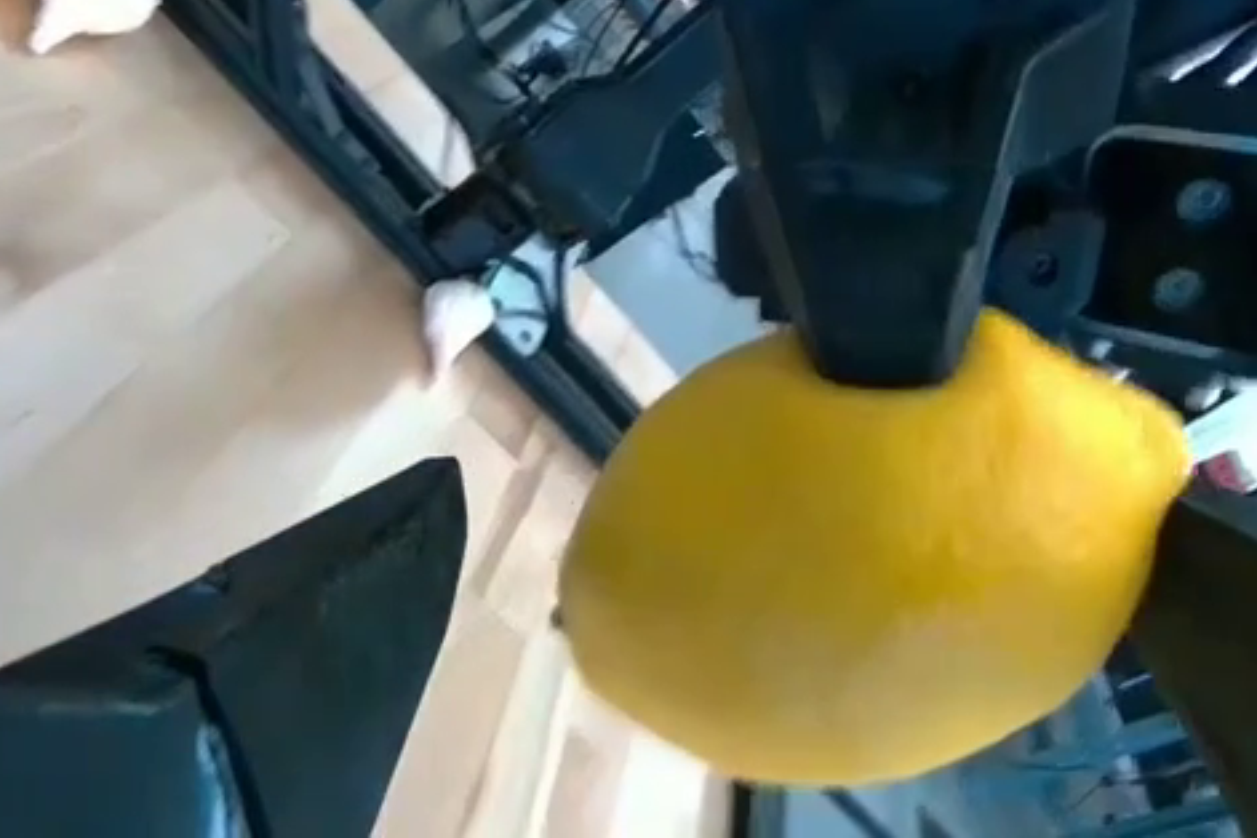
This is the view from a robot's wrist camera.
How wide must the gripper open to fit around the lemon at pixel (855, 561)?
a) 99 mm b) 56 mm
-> b) 56 mm
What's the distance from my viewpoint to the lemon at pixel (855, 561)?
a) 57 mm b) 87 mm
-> b) 87 mm
